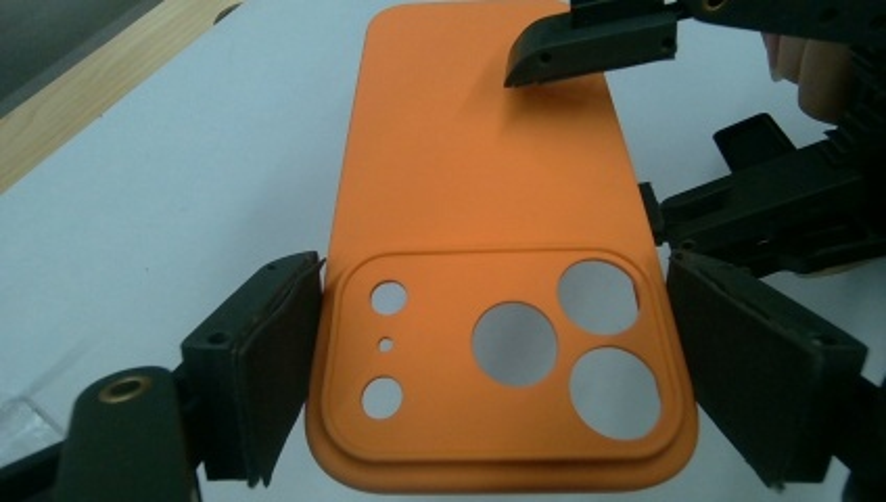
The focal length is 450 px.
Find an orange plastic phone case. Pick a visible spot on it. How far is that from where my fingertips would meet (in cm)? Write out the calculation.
Where the fingertips would meet: at (485, 277), depth ≈ 11.2 cm
Orange plastic phone case: at (490, 193), depth ≈ 10.8 cm
Forward = object depth − fingertip depth = 10.8 − 11.2 = -0.4 cm
Right of the fingertips ≈ 0.1 cm
Down from the fingertips ≈ -2.0 cm
Distance = √(forward² + right² + down²) = √((-0.4)² + 0.1² + (-2.0)²) = 2.0 cm
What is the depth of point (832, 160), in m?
0.128
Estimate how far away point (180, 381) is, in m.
0.064
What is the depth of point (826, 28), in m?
0.101
